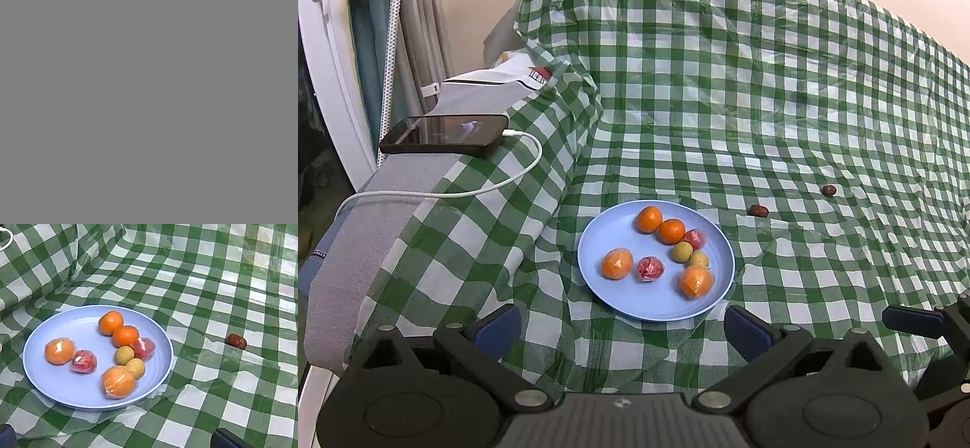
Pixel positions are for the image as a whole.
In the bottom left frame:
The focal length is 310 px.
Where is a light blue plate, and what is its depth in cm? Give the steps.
Location: (50, 385)
Endpoints: (22, 358), (173, 358)
Apparent size = 173 − 22 = 151 px
Physical size ≈ 19.7 cm
Depth = focal length × physical size / apparent size = 310 × 19.7 / 151 = 40.4 cm
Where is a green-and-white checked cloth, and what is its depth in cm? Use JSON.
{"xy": [260, 253], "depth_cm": 57.3}
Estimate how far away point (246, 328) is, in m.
0.474
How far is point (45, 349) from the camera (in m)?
0.411
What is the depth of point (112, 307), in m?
0.477
